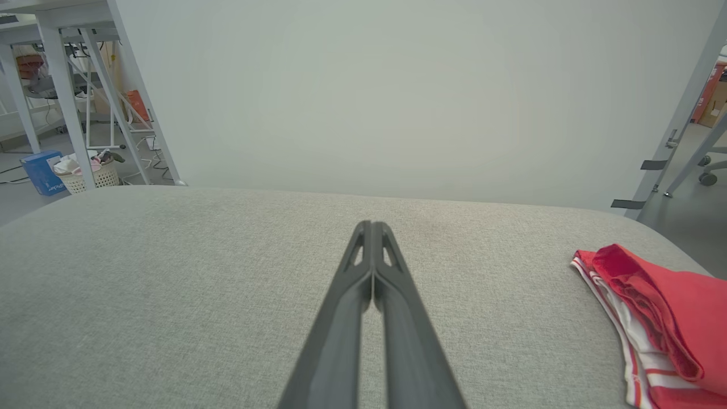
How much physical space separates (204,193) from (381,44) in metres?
0.44

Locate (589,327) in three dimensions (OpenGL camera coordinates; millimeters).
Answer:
(203, -112, -242)

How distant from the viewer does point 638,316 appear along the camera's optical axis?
0.710 ft

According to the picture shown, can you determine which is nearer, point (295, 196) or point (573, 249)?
point (573, 249)

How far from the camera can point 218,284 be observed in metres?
0.29

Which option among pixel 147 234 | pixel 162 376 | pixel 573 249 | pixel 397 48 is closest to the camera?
pixel 162 376

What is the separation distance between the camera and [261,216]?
415 millimetres

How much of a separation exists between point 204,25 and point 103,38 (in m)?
1.05

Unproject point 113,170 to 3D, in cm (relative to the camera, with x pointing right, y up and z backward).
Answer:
(-128.2, 16.8, -139.6)

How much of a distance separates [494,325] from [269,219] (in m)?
0.31

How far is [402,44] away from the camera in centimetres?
53.2

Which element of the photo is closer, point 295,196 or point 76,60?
point 295,196

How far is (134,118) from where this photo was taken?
2.68 metres

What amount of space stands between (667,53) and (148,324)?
0.84 meters

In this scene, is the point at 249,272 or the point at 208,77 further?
the point at 208,77

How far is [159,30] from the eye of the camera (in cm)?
62.4

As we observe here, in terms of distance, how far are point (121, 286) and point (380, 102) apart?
523mm

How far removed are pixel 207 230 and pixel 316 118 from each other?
368 mm

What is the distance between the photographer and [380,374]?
21.2cm

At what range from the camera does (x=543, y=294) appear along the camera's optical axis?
0.28m

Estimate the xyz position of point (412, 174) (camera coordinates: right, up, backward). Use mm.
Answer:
(118, 67, -662)

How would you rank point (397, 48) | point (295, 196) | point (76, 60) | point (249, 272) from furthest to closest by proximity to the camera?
point (76, 60) > point (397, 48) > point (295, 196) > point (249, 272)

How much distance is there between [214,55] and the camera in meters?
0.62
